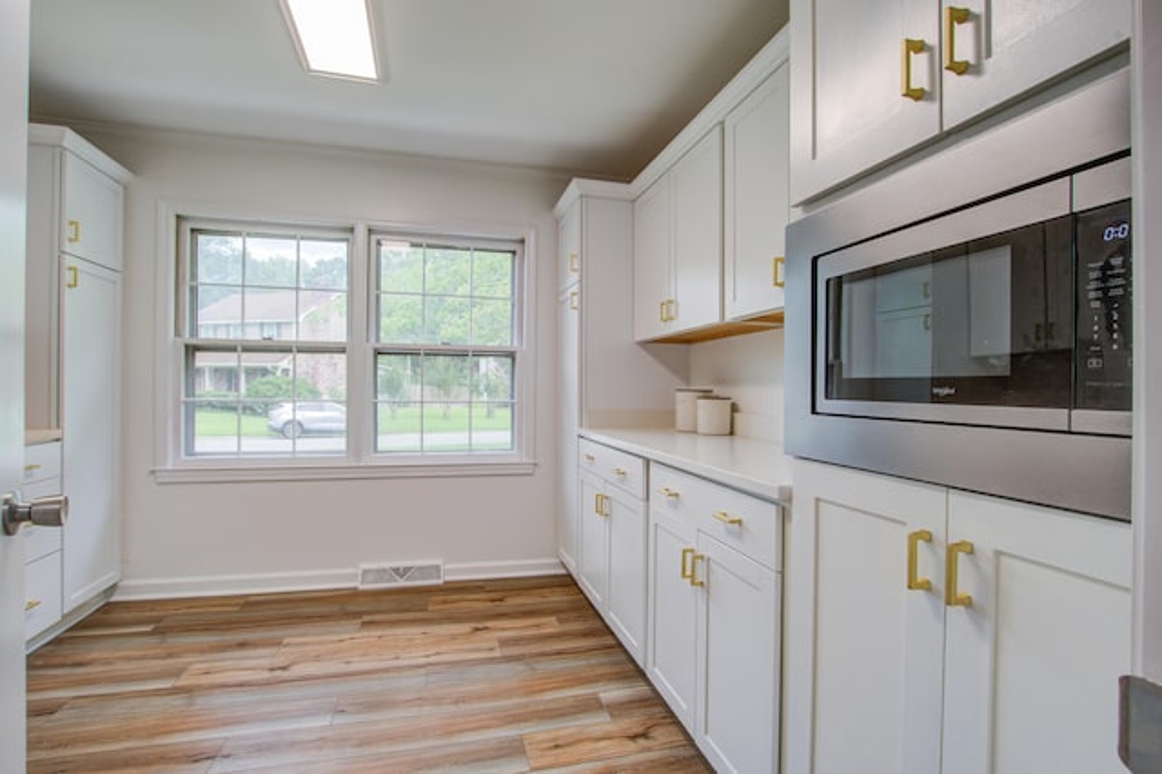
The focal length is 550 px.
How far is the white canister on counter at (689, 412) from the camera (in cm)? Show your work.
Opposite edges: (693, 387), (693, 432)
Real size ≈ 22.3 cm
Size in the image = 432 - 387 = 45 px
Depth = focal length × real size / size in the image = 550 × 22.3 / 45 = 272.6 cm
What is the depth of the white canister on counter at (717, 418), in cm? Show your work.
Opposite edges: (714, 394), (714, 436)
Real size ≈ 18.8 cm
Size in the image = 436 - 394 = 42 px
Depth = focal length × real size / size in the image = 550 × 18.8 / 42 = 246.2 cm
